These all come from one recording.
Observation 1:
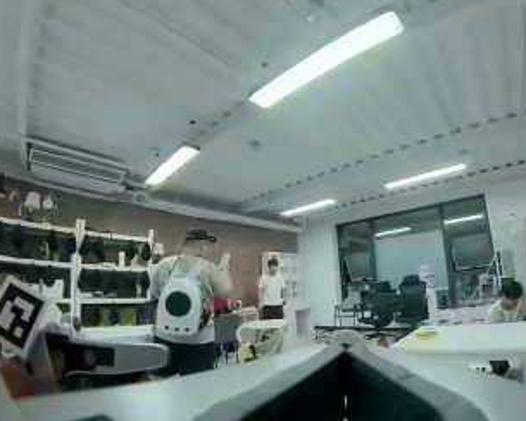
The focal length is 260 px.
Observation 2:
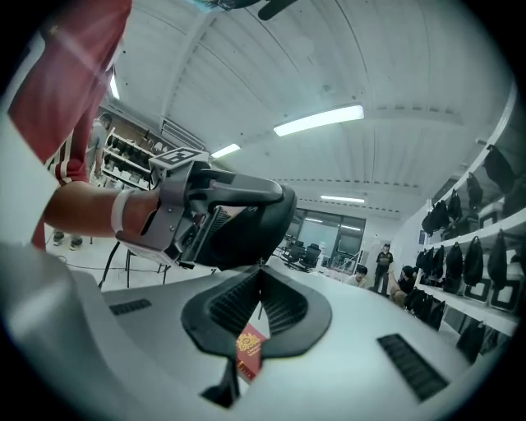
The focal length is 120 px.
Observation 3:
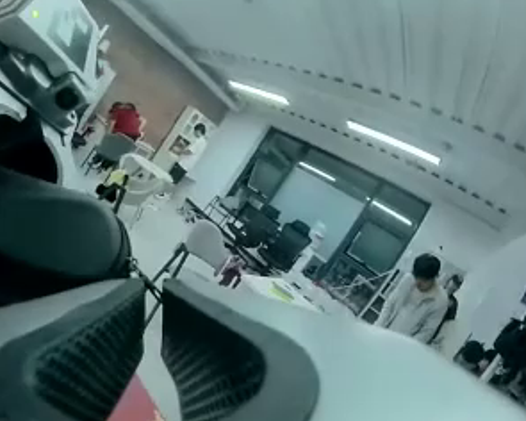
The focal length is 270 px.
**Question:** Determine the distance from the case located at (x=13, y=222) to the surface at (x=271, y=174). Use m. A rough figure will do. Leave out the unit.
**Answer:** 5.2

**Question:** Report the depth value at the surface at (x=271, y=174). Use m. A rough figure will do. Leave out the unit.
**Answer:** 5.2

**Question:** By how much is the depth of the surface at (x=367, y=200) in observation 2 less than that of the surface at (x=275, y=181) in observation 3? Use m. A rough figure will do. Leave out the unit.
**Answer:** 2.1

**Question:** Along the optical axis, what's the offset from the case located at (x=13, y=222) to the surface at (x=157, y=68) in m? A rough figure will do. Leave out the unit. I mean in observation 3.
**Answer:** 4.1

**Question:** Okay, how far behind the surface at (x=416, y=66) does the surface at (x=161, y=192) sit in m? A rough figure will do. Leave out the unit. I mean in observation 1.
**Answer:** 2.9

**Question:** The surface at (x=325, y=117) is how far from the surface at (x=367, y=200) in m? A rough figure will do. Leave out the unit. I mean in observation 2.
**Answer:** 3.3

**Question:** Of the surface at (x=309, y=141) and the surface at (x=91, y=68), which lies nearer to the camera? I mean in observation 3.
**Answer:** surface at (x=91, y=68)

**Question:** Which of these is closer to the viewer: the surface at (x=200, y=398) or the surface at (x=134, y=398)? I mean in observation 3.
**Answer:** surface at (x=200, y=398)

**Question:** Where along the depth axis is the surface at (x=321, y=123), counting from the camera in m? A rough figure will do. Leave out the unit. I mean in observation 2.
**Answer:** 1.3

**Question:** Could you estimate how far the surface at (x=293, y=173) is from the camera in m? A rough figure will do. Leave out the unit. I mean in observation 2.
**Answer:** 3.5

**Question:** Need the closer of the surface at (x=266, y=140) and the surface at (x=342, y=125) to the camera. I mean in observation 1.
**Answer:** surface at (x=342, y=125)

